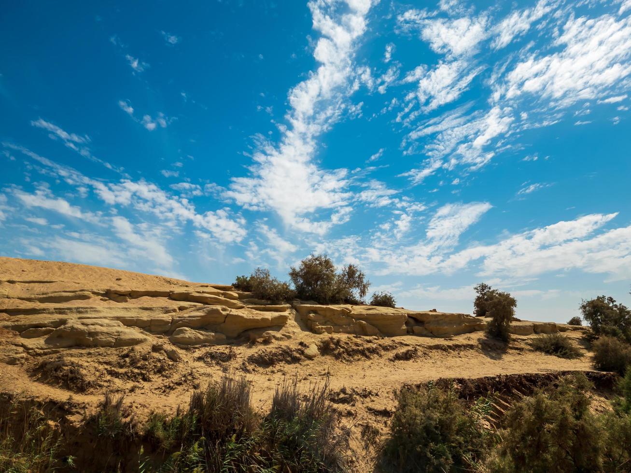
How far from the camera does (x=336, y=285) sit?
1709cm

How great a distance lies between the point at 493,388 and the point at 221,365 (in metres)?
8.53

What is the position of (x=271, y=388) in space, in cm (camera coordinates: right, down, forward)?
(-126, 434, 986)

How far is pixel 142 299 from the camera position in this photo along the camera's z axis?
41.8 feet

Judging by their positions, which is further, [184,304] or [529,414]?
[184,304]

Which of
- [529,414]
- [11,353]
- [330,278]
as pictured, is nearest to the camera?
[529,414]

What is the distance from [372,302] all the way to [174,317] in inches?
421

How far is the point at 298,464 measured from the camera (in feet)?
22.4

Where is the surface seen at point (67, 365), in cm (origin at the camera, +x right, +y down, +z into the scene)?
(-632, 327, 877)

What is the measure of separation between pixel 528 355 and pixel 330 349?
9.67m

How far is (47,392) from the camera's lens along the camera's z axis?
7918mm

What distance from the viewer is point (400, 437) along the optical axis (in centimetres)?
749

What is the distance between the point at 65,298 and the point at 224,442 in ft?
27.2

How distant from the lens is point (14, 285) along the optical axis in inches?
481

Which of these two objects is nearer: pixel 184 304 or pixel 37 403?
pixel 37 403

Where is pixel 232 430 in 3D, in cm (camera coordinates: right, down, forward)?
(-172, 404, 718)

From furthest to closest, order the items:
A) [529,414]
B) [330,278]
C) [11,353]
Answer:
[330,278] → [11,353] → [529,414]

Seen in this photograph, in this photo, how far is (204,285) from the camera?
671 inches

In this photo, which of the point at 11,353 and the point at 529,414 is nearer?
the point at 529,414

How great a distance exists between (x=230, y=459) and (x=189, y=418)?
131 cm

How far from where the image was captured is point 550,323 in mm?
19672

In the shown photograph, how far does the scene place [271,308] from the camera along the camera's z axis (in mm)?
14203

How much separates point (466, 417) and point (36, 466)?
8.91 meters
